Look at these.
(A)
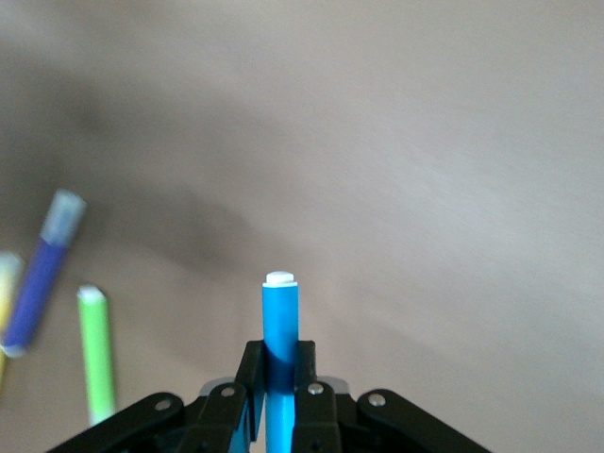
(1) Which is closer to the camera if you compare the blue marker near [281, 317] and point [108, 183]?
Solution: The blue marker near [281, 317]
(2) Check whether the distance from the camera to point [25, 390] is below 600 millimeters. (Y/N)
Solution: Y
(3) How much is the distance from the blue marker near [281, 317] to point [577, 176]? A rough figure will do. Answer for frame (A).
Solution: About 236 millimeters
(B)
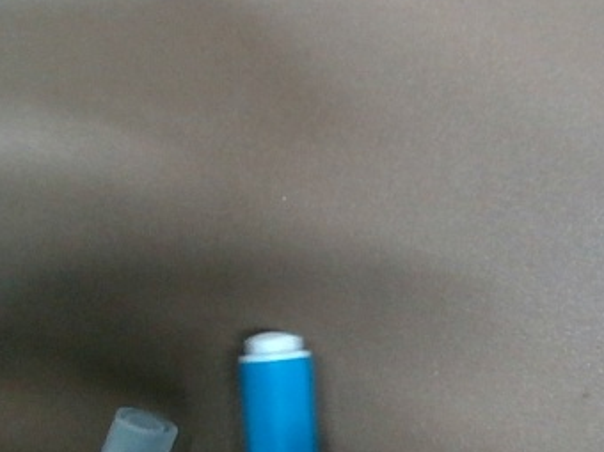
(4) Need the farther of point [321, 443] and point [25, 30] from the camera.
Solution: Point [25, 30]
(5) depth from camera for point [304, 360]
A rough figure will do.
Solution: About 156 millimeters
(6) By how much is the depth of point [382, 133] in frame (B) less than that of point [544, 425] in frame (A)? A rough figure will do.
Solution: 121 millimeters
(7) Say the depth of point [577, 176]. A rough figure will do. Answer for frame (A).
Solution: About 251 millimeters
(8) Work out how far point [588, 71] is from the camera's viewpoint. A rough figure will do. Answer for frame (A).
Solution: About 238 millimeters
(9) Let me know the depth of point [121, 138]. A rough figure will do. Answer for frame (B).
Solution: About 184 millimeters
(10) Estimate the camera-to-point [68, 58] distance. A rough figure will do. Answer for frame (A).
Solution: About 240 millimeters
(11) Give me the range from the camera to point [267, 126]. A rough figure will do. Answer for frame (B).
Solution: About 174 millimeters
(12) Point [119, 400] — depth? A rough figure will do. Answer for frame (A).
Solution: About 289 millimeters
